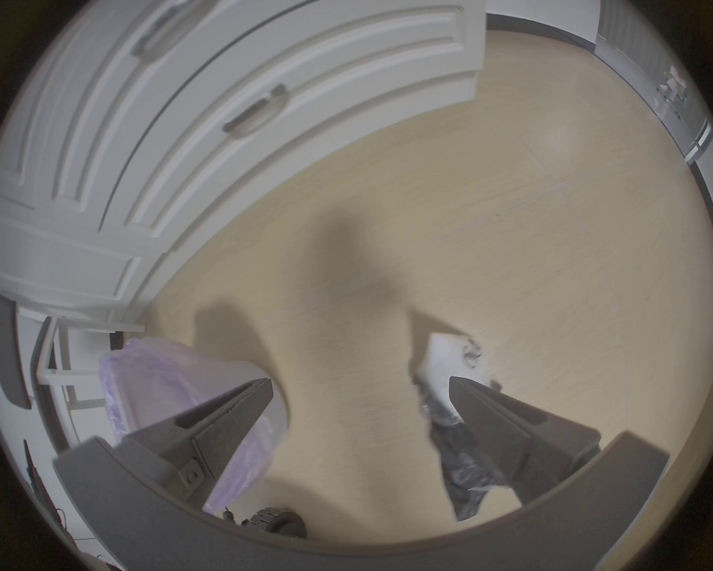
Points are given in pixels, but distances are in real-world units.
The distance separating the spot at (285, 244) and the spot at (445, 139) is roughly 34.9 cm.
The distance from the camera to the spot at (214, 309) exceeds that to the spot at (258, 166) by 8.0 cm.
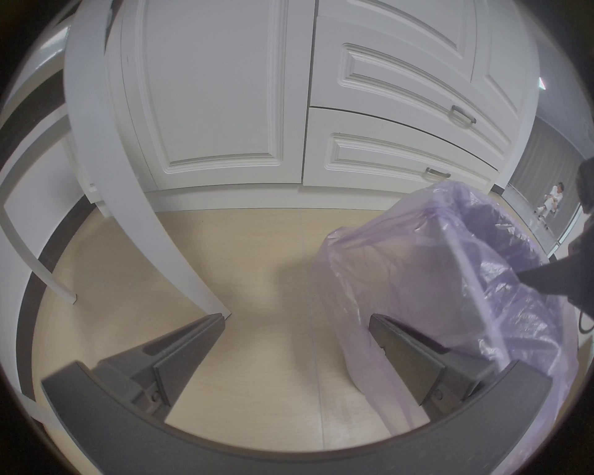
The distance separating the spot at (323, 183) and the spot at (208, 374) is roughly 45.0 cm.
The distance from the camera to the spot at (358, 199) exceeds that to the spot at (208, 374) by 25.6 cm.
